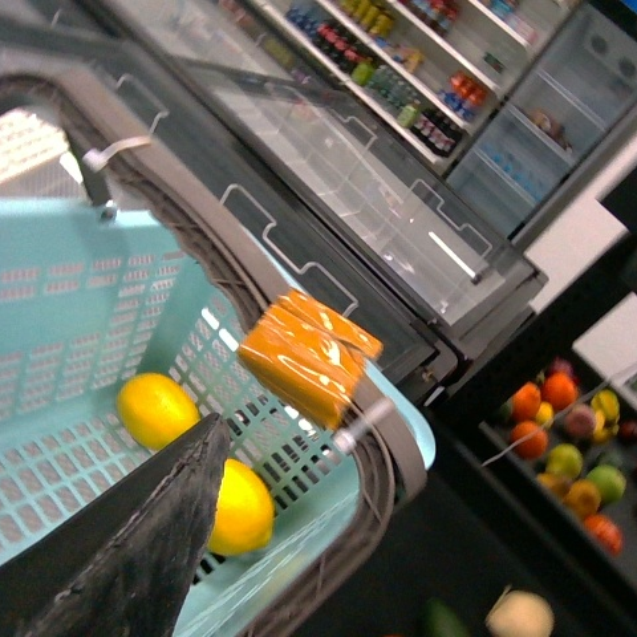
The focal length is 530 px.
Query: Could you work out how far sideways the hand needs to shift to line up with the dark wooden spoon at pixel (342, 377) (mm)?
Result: I can't see the dark wooden spoon here.
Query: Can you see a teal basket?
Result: Yes
